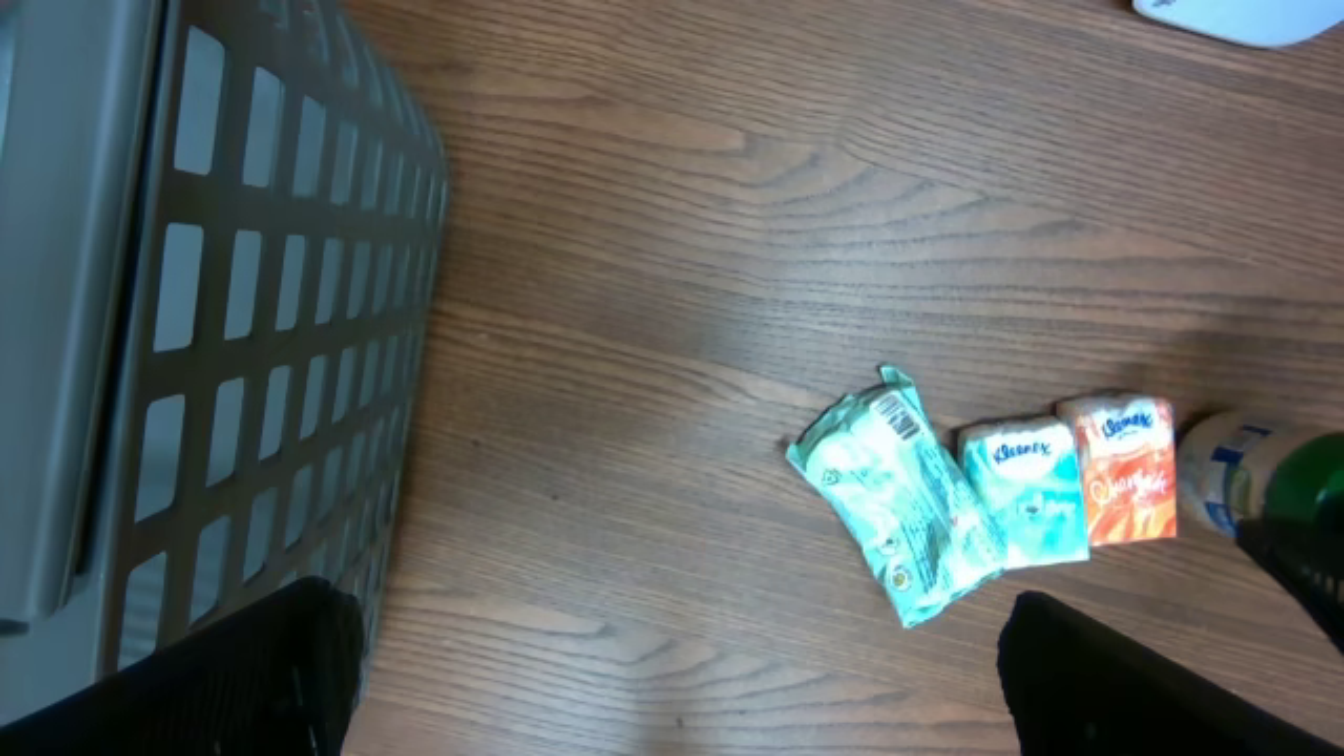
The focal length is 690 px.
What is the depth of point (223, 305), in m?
0.148
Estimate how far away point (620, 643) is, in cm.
39.9
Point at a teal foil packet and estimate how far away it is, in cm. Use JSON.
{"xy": [870, 458], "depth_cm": 35.7}
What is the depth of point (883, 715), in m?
0.403
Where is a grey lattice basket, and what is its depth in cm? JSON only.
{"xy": [290, 196], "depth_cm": 17.2}
